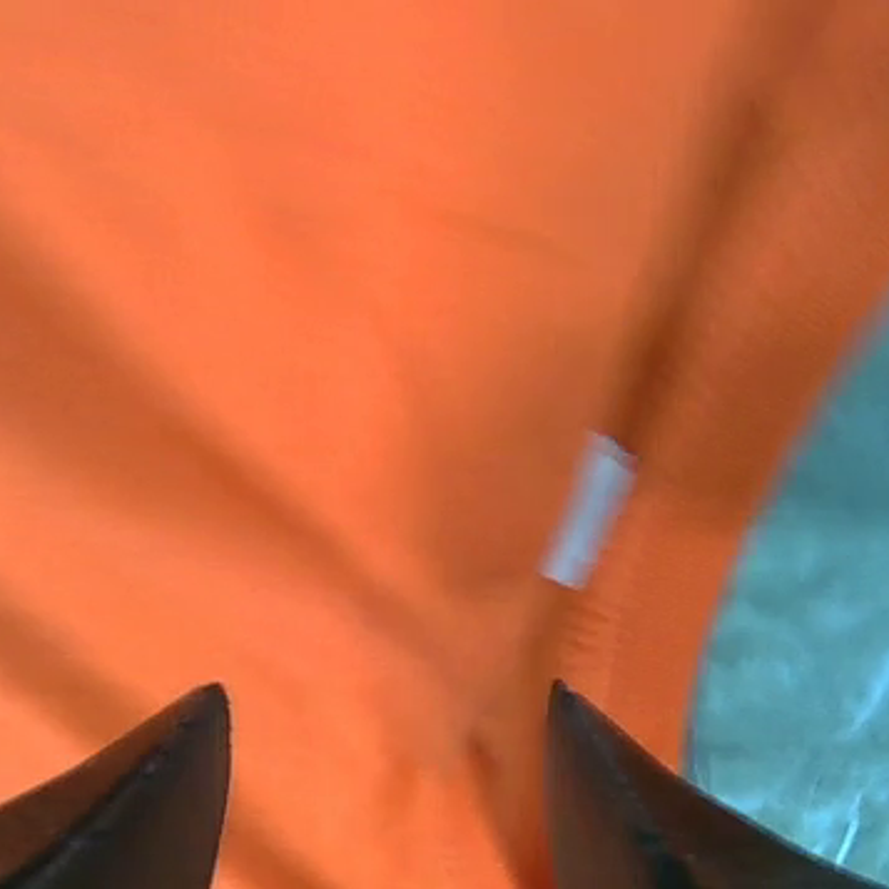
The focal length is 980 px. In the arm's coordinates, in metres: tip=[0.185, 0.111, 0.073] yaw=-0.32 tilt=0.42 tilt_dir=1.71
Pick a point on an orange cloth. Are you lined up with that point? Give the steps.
Orange cloth: at (85, 357)
Going straight down, the gripper lands at: (451, 543)
Error right in the image: about -0.073 m
Error up in the image: about 0.036 m
Image right, in the arm's axes = (cos(yaw), sin(yaw)) = (cos(-0.32), sin(-0.32)) = (0.949, -0.315)
Image up, in the arm's axes = (-sin(yaw), cos(yaw)) = (0.315, 0.949)
Move = error right * image right + error up * image up = -0.073 * (0.949, -0.315) + 0.036 * (0.315, 0.949) = (-0.058, 0.057) m
Target = tip + move = (0.185, 0.111) + (-0.058, 0.057) = (0.127, 0.168) m
Distance to move = sqrt((-0.058)^2 + 0.057^2) = 0.081 m
Lined up (within 0.02 m)? 0.081 >= 0.02, so no
